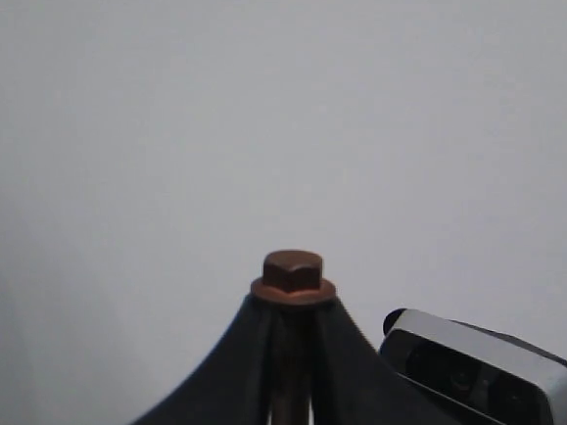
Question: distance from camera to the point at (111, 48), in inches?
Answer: 21.0 inches.

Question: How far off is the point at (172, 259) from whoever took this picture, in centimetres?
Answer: 54.5 centimetres.

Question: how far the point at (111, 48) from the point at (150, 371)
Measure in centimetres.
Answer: 36.5 centimetres.

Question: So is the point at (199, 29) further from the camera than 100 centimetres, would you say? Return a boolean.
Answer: False

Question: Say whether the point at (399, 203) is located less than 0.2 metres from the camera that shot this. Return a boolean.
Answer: False

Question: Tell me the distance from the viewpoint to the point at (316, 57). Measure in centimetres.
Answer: 51.5 centimetres.

